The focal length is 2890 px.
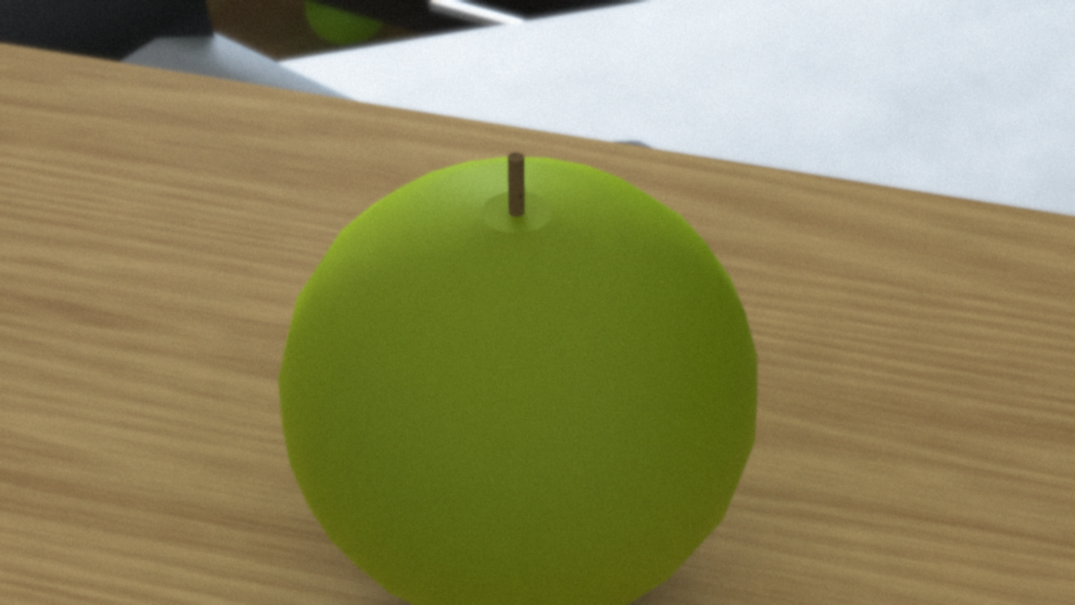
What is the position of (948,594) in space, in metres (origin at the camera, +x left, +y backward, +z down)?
(-0.068, -0.475, 0.048)

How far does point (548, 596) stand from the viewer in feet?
1.445

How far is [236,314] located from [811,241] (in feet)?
0.363

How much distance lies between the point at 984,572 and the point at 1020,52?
1.013m

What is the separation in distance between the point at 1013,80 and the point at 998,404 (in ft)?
3.119

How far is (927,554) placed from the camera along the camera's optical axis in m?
0.483

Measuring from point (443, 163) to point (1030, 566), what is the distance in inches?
6.12

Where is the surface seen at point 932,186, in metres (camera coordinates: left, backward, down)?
(-0.188, -1.371, -0.055)

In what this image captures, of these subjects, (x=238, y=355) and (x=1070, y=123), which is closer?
(x=238, y=355)

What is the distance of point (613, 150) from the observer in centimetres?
57.9

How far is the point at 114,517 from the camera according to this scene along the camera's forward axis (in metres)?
0.492

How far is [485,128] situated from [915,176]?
2.674 ft

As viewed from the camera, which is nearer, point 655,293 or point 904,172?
point 655,293

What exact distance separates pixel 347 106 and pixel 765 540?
15.3 cm

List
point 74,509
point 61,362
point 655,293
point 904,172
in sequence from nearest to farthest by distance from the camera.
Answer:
point 655,293
point 74,509
point 61,362
point 904,172

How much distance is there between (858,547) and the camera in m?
0.485

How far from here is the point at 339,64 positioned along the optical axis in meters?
1.458

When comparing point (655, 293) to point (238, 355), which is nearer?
point (655, 293)

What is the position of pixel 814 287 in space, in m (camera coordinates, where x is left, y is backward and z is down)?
(-0.052, -0.542, -0.003)

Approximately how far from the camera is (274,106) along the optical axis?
592 mm

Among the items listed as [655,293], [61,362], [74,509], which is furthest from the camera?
[61,362]

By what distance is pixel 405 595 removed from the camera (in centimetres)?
45.2

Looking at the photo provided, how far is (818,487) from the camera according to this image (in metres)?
0.497
